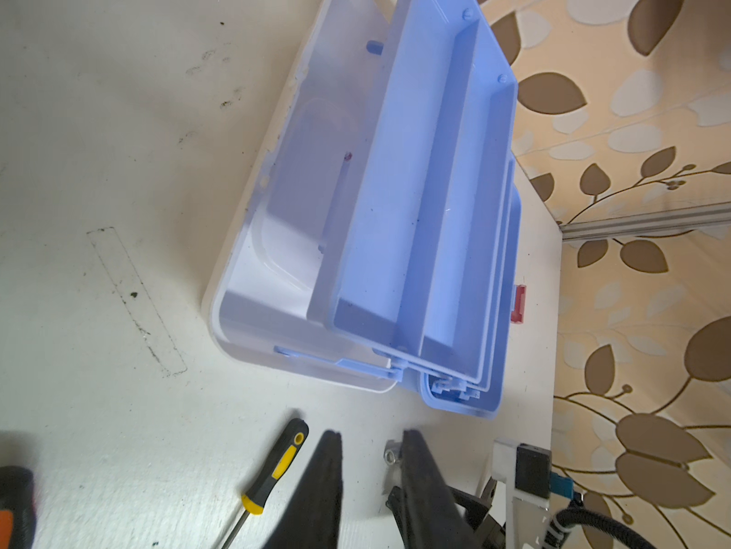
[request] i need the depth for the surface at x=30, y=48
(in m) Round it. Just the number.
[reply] 0.16
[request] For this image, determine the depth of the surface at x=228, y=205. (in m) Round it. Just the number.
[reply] 0.22
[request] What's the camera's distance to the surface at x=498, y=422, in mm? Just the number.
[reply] 489
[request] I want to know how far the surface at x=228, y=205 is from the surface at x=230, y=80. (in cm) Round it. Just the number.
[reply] 9
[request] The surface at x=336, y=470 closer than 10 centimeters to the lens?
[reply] Yes
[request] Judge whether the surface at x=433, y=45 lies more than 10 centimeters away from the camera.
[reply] Yes
